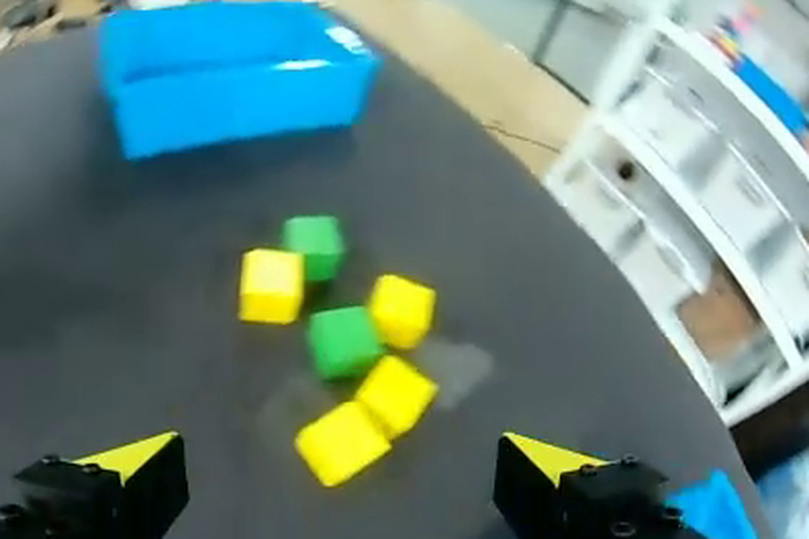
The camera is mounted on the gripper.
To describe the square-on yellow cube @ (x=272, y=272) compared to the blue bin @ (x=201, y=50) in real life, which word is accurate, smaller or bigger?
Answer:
smaller
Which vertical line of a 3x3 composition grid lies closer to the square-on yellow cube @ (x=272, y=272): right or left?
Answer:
left
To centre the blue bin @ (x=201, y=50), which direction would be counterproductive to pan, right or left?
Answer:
right
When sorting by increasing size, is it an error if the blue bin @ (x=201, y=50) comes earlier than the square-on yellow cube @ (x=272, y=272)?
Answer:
yes
